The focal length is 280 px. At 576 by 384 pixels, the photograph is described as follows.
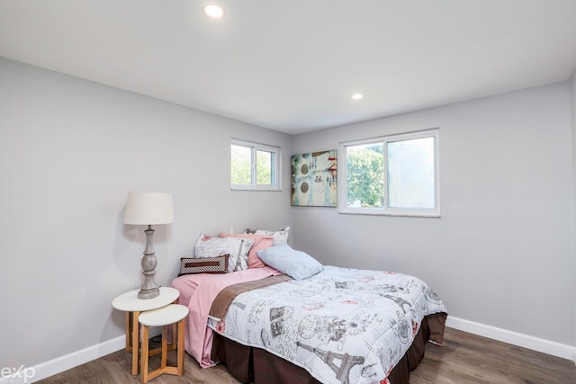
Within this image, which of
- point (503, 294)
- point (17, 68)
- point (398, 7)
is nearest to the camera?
point (398, 7)

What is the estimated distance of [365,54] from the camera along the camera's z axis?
6.82 ft

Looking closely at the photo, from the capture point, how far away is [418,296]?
2439 mm

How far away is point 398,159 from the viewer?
3604 mm

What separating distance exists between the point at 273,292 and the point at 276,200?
6.96ft

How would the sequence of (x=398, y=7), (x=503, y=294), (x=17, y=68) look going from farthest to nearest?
(x=503, y=294), (x=17, y=68), (x=398, y=7)

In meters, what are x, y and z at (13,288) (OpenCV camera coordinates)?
(-2.06, 0.72, 2.14)

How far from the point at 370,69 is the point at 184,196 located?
2283mm

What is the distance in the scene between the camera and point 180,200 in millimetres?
3148

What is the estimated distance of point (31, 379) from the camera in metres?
2.18

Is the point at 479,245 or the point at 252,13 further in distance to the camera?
the point at 479,245

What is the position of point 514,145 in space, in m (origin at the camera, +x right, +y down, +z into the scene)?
(2.21, -0.46, 2.78)

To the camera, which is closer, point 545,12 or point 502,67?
point 545,12

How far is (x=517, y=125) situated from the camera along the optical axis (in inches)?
109

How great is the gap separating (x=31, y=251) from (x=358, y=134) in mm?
3628

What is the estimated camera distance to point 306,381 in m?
1.78

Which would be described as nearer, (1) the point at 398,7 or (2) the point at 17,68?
(1) the point at 398,7

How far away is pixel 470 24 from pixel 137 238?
317 centimetres

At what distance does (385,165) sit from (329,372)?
105 inches

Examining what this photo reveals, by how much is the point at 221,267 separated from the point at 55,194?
157 centimetres

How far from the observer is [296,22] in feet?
5.58

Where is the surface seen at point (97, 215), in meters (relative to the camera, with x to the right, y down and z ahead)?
(-1.71, 0.21, 2.55)

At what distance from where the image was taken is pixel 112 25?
173cm
